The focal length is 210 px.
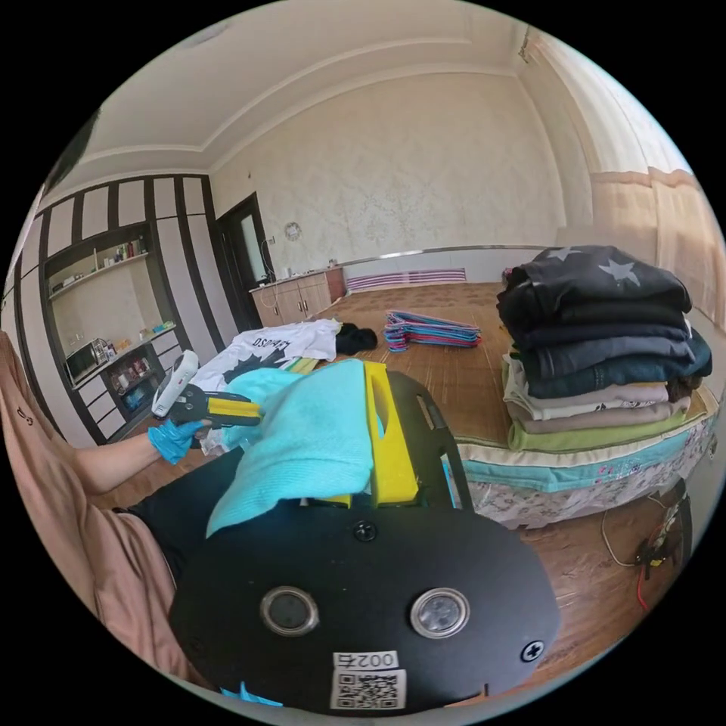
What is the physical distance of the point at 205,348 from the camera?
9.813 feet

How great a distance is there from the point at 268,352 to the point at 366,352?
18.54 inches

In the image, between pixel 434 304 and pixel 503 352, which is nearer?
pixel 503 352

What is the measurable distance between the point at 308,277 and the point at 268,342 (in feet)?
5.163

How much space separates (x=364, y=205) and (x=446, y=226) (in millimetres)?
1012

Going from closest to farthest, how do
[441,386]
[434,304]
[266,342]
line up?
[441,386] < [266,342] < [434,304]

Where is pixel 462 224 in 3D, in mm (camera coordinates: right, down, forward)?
(1085, -1562, 1919)

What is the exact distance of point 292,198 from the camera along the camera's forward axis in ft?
7.693

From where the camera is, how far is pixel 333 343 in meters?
0.950

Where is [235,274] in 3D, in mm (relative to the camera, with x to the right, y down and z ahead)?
(-2394, -1662, 3250)

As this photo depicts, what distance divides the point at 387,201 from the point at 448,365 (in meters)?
2.347

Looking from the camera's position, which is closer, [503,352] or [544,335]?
[544,335]

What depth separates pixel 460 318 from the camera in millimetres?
1137

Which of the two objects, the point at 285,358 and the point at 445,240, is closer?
the point at 285,358

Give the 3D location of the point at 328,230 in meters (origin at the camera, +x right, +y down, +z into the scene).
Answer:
(-0.490, -1.773, 2.444)

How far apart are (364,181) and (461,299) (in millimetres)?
1923

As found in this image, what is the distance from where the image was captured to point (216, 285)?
10.223 feet

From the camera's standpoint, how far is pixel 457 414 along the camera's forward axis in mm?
493

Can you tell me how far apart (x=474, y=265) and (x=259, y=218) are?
323.9 cm

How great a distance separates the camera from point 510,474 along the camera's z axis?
34.5 cm

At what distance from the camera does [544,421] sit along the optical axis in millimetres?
324

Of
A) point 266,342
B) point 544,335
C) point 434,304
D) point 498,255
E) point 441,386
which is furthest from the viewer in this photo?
point 498,255

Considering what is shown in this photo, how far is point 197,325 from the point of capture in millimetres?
2836
